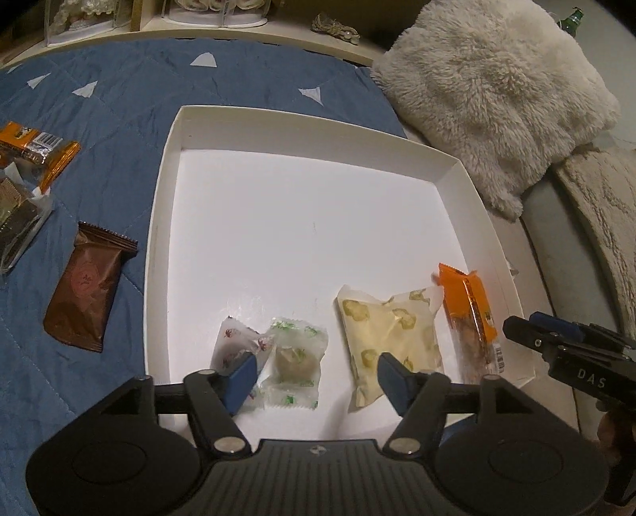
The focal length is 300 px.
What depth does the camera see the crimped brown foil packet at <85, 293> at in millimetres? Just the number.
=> 163
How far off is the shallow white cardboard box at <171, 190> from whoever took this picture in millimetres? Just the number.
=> 207
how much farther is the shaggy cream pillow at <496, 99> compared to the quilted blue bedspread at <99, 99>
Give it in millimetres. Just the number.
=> 89
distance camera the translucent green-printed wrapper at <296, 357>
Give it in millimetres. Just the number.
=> 190
